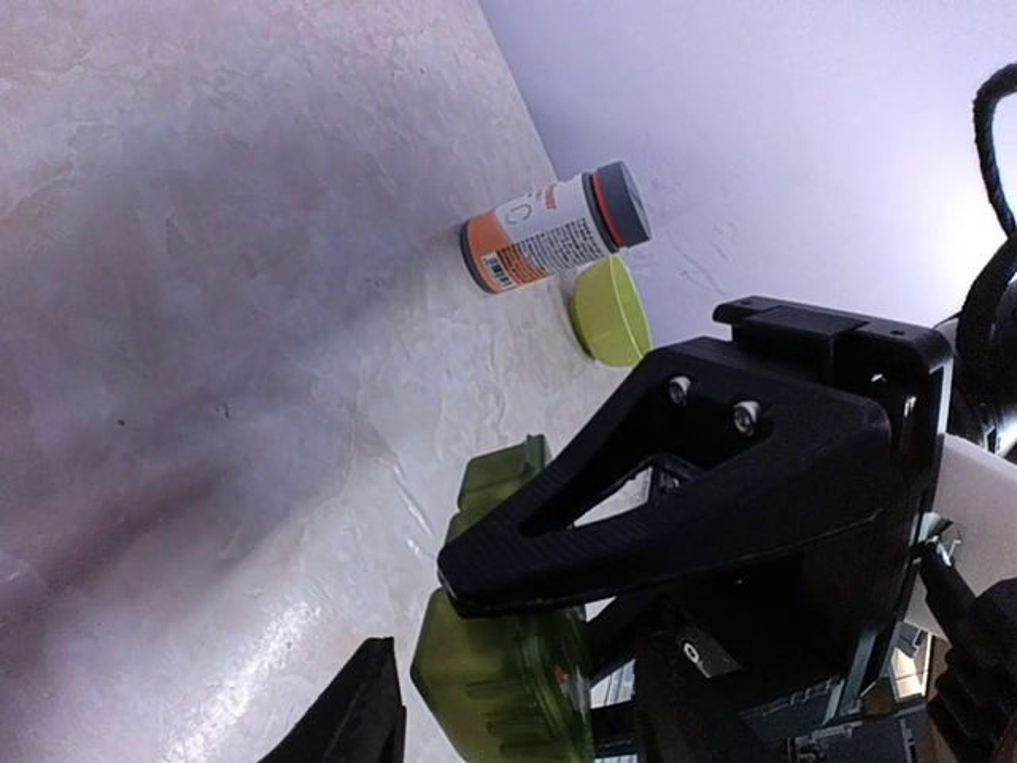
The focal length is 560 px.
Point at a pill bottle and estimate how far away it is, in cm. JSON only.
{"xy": [569, 223], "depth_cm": 30.9}
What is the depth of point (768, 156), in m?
0.61
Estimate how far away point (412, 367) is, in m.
0.26
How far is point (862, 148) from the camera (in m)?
0.56
